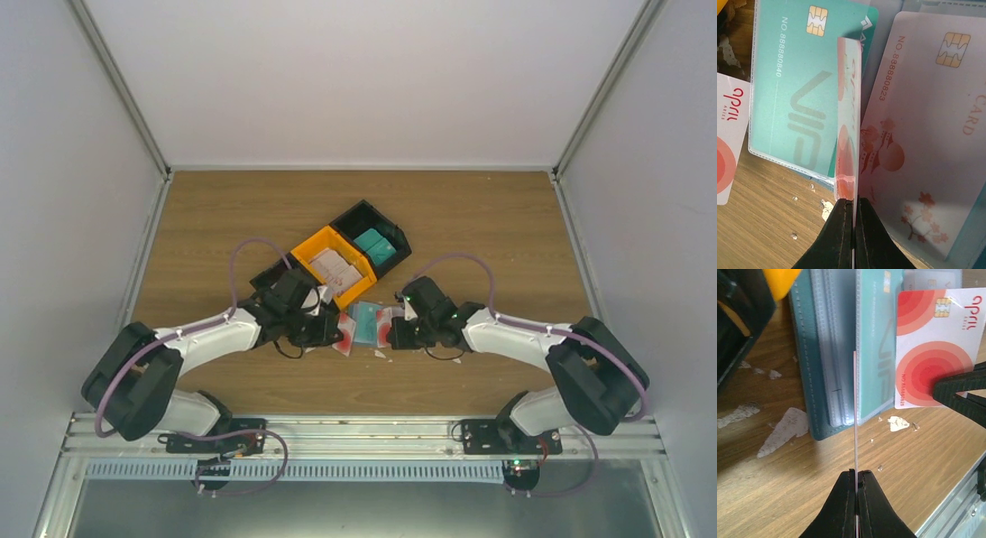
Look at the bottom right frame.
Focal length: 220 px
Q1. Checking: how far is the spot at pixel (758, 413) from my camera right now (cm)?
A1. Roughly 11.0 cm.

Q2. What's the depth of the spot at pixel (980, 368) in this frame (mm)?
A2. Roughly 150 mm.

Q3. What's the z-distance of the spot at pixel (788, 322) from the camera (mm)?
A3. Roughly 113 mm.

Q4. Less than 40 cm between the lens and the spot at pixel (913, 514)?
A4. Yes.

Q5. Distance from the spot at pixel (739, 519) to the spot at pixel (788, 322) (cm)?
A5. Roughly 10.4 cm.

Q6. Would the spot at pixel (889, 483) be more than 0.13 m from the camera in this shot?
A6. Yes.

